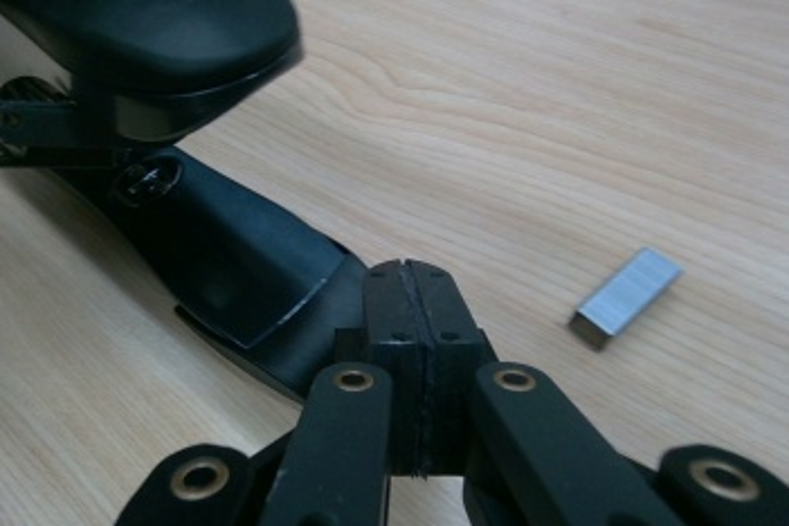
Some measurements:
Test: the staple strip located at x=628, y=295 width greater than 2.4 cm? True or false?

false

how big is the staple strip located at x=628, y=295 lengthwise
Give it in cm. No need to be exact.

That's around 4 cm.

